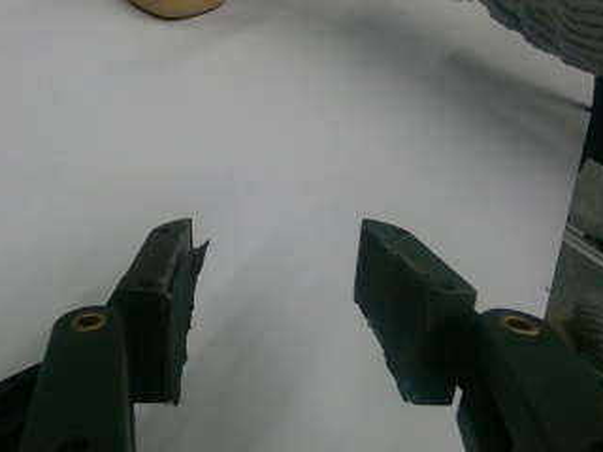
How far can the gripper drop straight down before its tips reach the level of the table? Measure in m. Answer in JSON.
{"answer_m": 0.062}
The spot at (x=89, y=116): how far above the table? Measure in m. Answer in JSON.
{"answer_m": 0.000}
